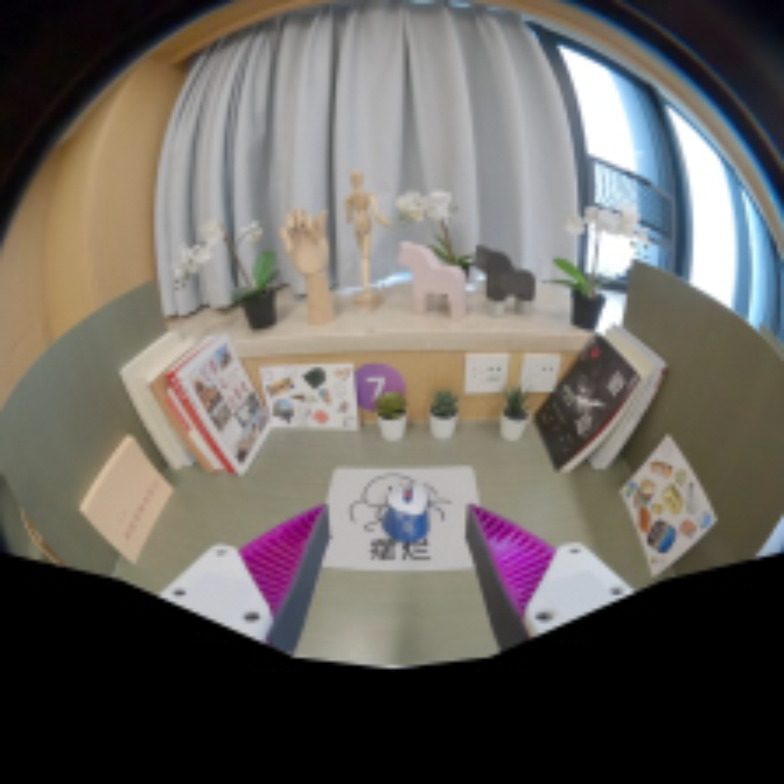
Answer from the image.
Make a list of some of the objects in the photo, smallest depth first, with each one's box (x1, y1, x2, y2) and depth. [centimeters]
1. book: [588, 326, 668, 469]; 38.0 cm
2. book: [119, 332, 192, 469]; 44.5 cm
3. illustrated white card: [322, 466, 480, 570]; 50.9 cm
4. book: [536, 336, 640, 472]; 51.8 cm
5. book: [168, 336, 270, 476]; 52.3 cm
6. potted white orchid: [546, 203, 648, 329]; 53.2 cm
7. wooden hand model: [280, 210, 336, 326]; 53.6 cm
8. potted white orchid: [396, 192, 472, 280]; 57.3 cm
9. small potted succulent: [500, 385, 528, 441]; 57.8 cm
10. black horse figurine: [472, 245, 536, 315]; 58.0 cm
11. pink horse figurine: [399, 242, 466, 318]; 58.7 cm
12. wooden mannequin: [346, 172, 392, 304]; 59.4 cm
13. small potted succulent: [430, 392, 458, 441]; 59.6 cm
14. small potted succulent: [374, 392, 406, 441]; 60.5 cm
15. potted white orchid: [175, 220, 284, 329]; 60.7 cm
16. purple round sign: [354, 364, 406, 413]; 63.0 cm
17. illustrated white card: [259, 364, 360, 430]; 64.7 cm

